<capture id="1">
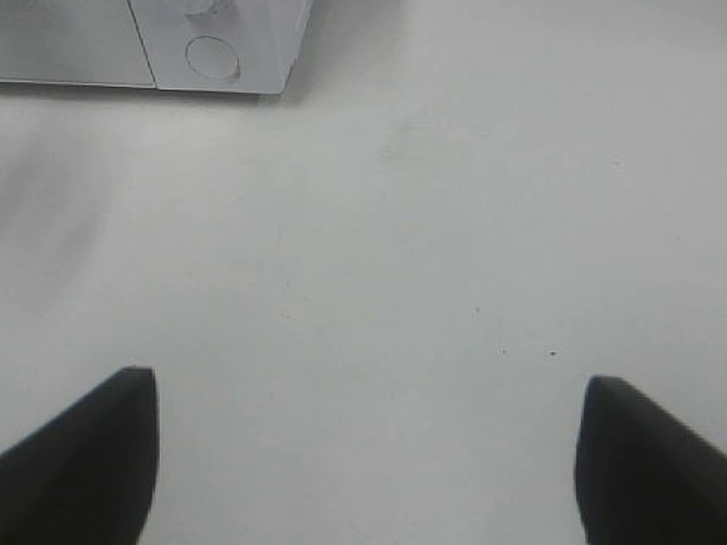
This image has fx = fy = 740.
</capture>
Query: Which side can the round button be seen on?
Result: left
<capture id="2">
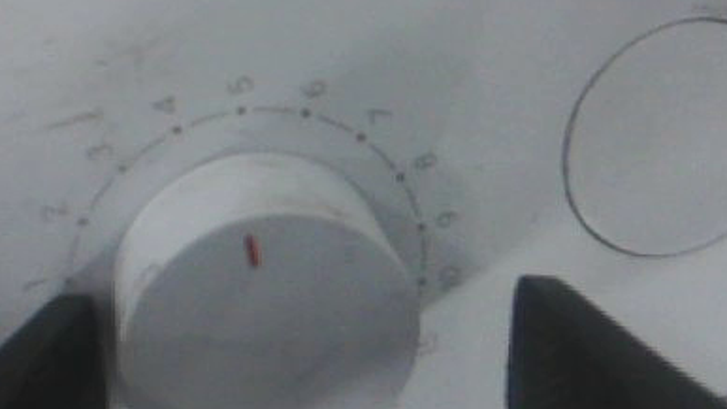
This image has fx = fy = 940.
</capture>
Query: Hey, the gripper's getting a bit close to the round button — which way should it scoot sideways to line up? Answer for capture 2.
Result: right
